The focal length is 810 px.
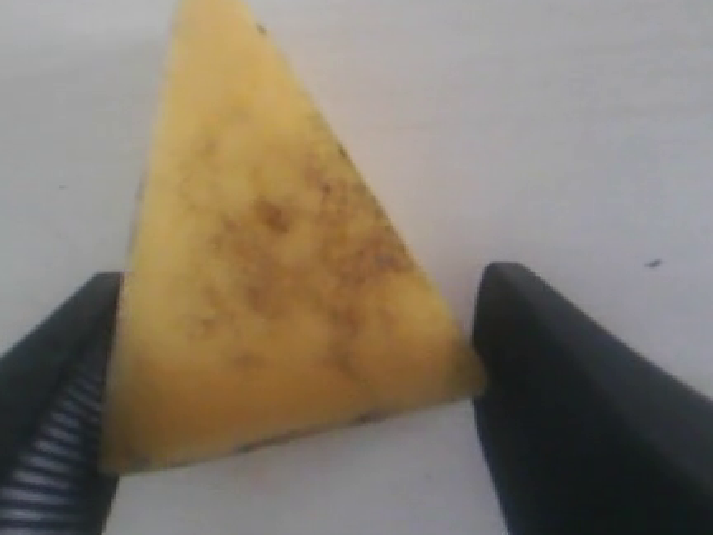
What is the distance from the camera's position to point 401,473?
0.238 feet

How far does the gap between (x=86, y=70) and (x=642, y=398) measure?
0.374 ft

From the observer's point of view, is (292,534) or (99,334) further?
(292,534)

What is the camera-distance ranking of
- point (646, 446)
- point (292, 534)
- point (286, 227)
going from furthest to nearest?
1. point (292, 534)
2. point (286, 227)
3. point (646, 446)

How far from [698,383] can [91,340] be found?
3.54 inches

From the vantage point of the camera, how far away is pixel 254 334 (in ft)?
0.335

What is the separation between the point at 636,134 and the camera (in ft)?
0.444

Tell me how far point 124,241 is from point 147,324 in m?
0.051

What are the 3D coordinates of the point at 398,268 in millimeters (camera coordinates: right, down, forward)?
(5, 0, 102)

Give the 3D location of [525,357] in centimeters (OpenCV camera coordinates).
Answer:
(2.0, 1.1, 10.3)

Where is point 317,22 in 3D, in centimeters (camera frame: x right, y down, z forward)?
(-0.7, -4.5, 14.4)

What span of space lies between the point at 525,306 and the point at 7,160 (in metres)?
0.101

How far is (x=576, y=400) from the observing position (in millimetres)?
89

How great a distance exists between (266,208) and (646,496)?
52mm

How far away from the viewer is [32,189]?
14.7 cm

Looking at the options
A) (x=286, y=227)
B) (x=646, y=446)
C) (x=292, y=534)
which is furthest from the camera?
(x=292, y=534)

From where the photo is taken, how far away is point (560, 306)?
0.338 ft

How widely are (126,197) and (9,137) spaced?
27 mm

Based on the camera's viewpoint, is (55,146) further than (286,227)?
Yes

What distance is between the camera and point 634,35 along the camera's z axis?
0.137 meters

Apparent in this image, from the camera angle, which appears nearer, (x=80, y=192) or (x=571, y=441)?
(x=571, y=441)

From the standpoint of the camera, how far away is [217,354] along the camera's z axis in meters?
0.094

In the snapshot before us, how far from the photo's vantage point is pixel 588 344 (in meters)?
0.094
